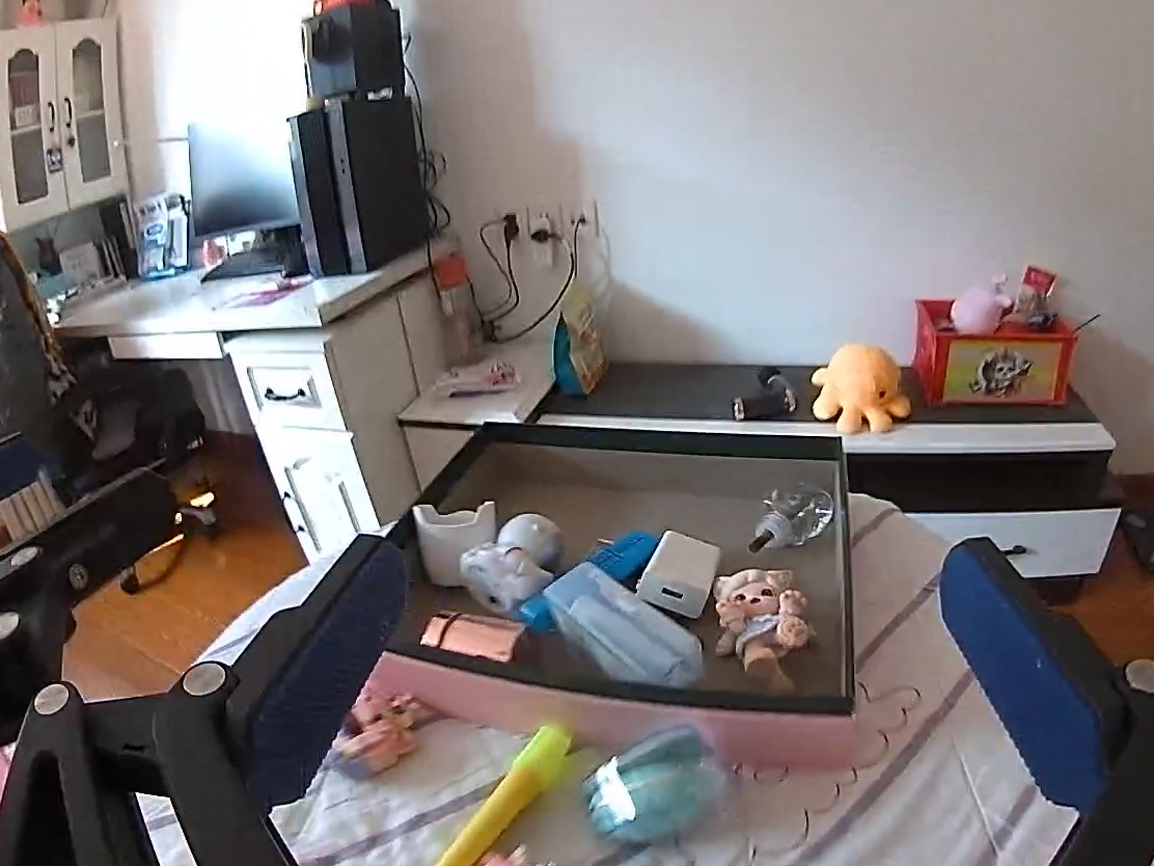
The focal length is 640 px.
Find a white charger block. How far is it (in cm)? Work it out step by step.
Pixel: (679, 565)
Edge pixels: (647, 562), (711, 587)
Size in the image = √((711 − 647)² + (587 − 562)²) = 69 px
Physical size ≈ 4.0 cm
Distance from the camera = focal length × physical size ÷ size in the image = 640 × 4.0 ÷ 69 = 37.1 cm
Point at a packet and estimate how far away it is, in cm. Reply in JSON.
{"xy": [625, 632], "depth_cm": 28.8}
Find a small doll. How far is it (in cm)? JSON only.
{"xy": [765, 622], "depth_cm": 31.2}
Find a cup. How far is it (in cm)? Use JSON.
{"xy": [454, 539], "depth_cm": 37.9}
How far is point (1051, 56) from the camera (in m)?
1.13
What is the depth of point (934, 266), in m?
1.35
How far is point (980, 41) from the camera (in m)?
1.15
